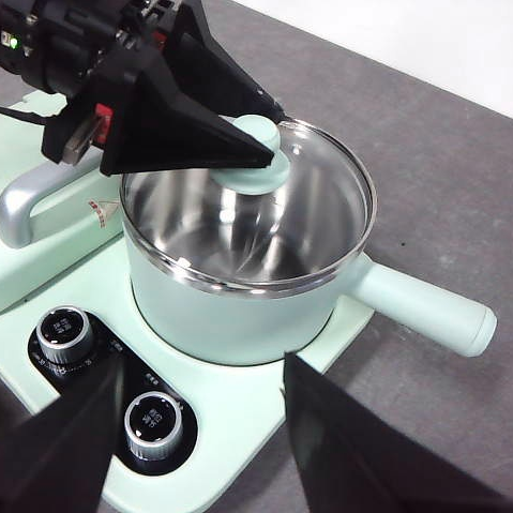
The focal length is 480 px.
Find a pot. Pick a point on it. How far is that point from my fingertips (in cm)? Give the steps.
Where the fingertips would meet: pixel (205, 370), depth ≈ 12.3 cm
Pot: pixel (212, 306), depth ≈ 27.6 cm
Forward = object depth - fingertip depth = 27.6 - 12.3 = 15.3 cm
Right of the fingertips ≈ 0.5 cm
Down from the fingertips ≈ 0.0 cm
Distance = √(forward² + right² + down²) = √(15.3² + 0.5² + 0.0²) = 15.3 cm
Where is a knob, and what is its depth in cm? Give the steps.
Pixel: (153, 422)
Opposite edges: (125, 425), (181, 425)
Size in the image = 181 - 125 = 56 px
Actual size ≈ 3.2 cm
Distance = focal length · actual size / size in the image = 480 · 3.2 / 56 = 27.4 cm
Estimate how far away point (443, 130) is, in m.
0.595
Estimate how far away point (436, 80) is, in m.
0.661
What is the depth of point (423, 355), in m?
0.393
